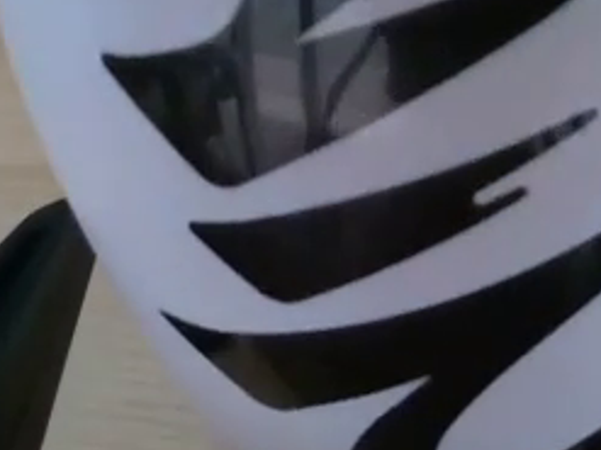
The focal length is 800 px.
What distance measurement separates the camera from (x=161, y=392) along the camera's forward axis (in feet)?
0.751

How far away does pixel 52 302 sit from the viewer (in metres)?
0.104

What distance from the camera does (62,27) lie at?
0.055 m

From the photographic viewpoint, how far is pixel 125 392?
0.756ft

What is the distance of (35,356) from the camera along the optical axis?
9.8 centimetres

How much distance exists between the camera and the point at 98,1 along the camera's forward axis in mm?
52
